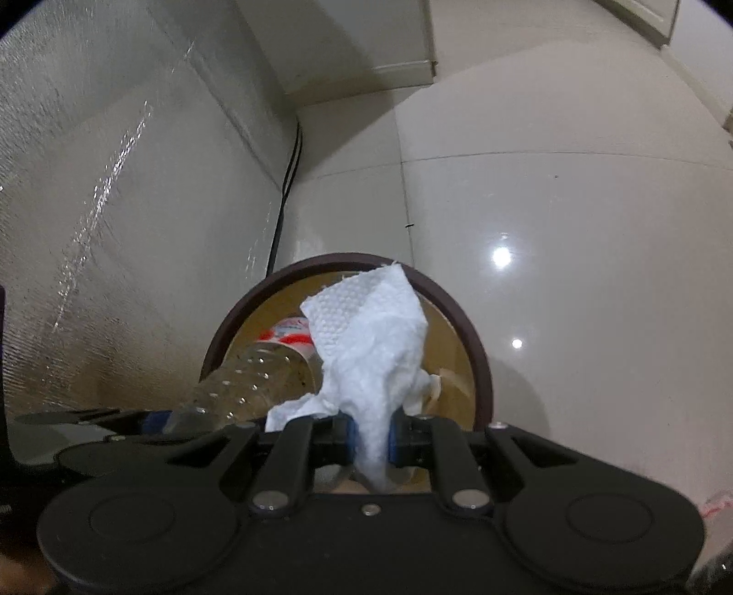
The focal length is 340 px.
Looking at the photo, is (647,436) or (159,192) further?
(647,436)

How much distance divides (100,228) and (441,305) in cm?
33.1

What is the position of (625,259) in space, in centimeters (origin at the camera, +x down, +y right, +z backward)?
(-10.9, 46.3, -49.7)

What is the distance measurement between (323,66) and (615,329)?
34.37 inches

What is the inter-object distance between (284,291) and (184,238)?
0.625ft

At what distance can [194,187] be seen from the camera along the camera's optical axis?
1.274 feet

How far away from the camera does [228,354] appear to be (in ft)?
0.97

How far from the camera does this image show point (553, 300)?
505 millimetres

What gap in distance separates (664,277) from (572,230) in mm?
213

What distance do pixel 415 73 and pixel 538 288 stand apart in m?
0.65

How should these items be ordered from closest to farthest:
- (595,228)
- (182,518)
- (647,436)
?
(182,518)
(647,436)
(595,228)

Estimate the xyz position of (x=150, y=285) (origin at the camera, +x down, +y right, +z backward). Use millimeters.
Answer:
(-36, -249, -322)

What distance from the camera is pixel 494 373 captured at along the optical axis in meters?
0.49

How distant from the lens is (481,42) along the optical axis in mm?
804

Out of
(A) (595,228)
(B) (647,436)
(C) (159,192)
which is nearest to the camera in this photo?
(C) (159,192)

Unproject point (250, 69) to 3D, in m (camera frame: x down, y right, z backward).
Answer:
(-0.492, -0.243, -0.509)

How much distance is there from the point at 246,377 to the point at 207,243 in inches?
12.31

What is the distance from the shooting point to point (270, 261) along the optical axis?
23.13 inches

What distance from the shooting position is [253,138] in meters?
0.53

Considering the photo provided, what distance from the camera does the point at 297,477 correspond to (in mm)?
64

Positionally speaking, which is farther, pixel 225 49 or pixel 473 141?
pixel 473 141

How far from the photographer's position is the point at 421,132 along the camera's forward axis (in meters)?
0.68

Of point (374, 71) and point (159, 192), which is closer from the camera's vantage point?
point (159, 192)
